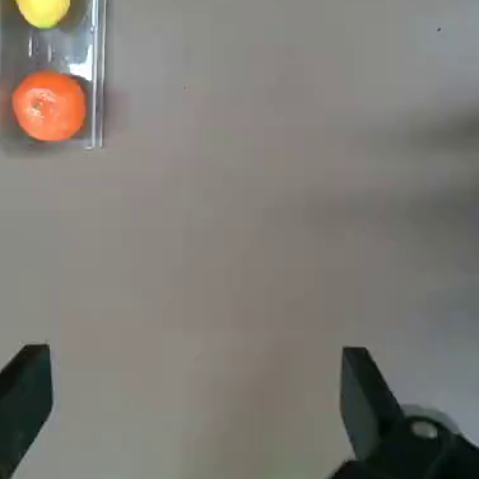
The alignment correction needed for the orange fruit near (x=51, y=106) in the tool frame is 0.177 metres to the left and 0.096 metres up.
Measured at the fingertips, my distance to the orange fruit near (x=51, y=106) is 0.416 metres.
